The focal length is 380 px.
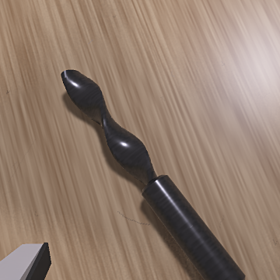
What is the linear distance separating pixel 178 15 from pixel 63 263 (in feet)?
0.365

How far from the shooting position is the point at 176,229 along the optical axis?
5.19 inches

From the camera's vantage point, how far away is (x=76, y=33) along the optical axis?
0.561 feet

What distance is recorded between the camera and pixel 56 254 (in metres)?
0.149

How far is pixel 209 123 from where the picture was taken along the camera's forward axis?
15.0cm

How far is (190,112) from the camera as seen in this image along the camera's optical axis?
15.3 centimetres

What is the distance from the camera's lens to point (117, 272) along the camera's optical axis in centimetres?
14.3

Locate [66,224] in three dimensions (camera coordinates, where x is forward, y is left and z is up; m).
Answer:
(0.151, 0.028, -0.033)

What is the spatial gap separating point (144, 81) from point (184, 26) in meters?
0.029

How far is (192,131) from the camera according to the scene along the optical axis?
0.494 ft

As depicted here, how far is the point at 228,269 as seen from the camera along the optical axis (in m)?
0.125

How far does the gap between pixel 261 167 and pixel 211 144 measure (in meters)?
0.021

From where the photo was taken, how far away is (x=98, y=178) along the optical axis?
153 millimetres

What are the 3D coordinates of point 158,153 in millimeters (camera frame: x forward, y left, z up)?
(151, -7, -5)

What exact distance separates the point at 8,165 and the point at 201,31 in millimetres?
98

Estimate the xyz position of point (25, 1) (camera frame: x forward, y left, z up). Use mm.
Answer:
(180, 52, 64)
